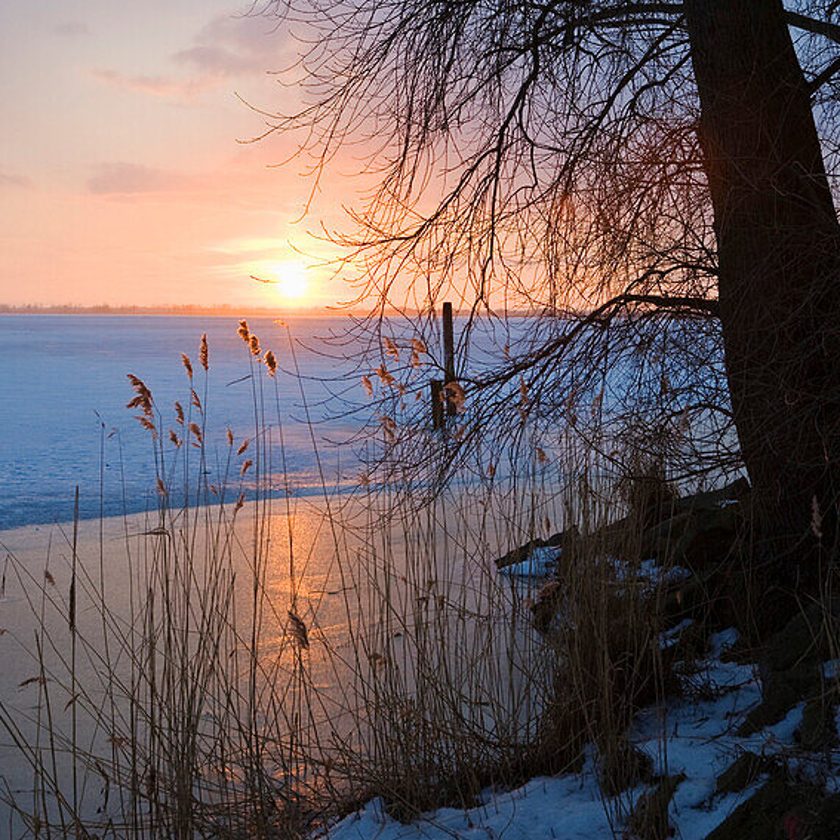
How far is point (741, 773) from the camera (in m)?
3.107
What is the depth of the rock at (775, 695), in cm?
351.9
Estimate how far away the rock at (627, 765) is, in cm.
340.0
